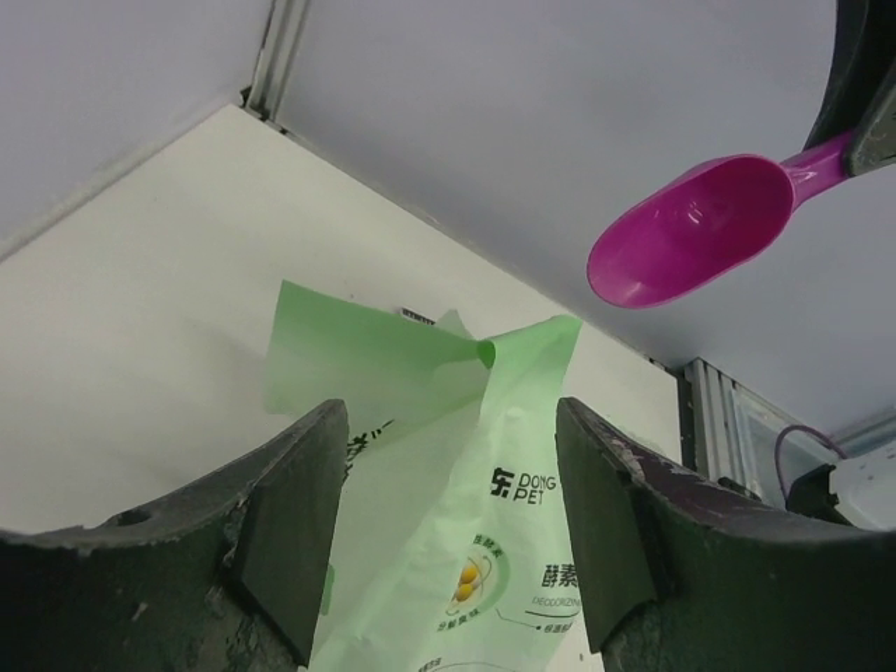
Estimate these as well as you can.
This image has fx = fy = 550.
> How broad is the magenta scoop in inches?
2.3 inches
> Using depth, how far is the light green printed bag located at (452, 573) from the magenta scoop located at (710, 220) in inches?
8.7 inches
